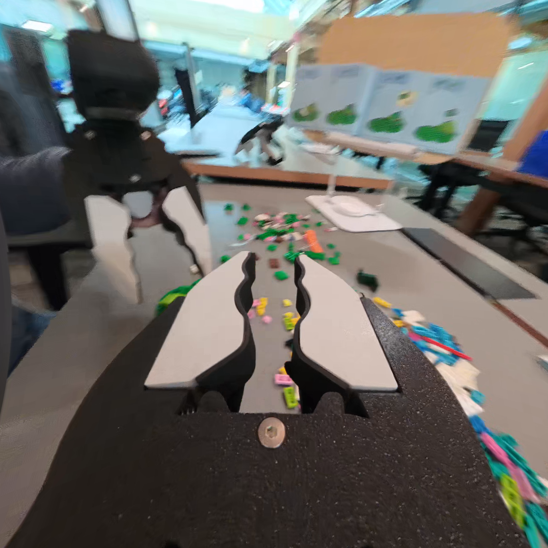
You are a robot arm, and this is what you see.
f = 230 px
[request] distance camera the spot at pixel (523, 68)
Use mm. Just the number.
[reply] 3183
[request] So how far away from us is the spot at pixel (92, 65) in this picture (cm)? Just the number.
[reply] 11.9
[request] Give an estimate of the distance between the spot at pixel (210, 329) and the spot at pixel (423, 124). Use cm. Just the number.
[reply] 58.0
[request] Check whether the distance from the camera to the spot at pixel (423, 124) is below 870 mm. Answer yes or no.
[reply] yes
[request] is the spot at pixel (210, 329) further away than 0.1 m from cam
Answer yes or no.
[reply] no
